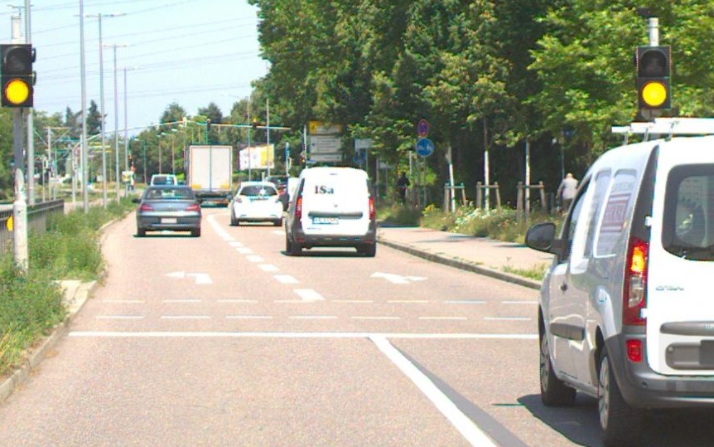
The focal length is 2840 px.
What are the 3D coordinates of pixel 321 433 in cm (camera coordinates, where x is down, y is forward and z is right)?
(126, 1715, -21)

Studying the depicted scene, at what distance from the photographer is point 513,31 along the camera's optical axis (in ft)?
248

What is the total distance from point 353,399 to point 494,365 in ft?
13.6

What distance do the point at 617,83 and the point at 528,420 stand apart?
39207 millimetres

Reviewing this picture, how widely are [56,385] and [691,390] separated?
692cm

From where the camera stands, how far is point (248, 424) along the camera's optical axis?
1770cm

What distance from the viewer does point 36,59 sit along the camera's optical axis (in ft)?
107

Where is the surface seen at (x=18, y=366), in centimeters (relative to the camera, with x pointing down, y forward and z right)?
(102, 2032, -243)

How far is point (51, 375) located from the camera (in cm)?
2156

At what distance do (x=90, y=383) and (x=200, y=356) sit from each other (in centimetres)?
329

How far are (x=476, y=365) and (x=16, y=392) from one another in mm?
5772

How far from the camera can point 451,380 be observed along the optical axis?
856 inches

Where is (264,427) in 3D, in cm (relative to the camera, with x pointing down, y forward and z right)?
(124, 1733, -56)

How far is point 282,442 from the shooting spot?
54.2 feet

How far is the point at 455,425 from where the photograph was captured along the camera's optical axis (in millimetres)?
17655

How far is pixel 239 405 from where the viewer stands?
19.3m

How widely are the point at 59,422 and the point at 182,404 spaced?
62.7 inches

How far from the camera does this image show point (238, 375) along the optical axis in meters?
22.3
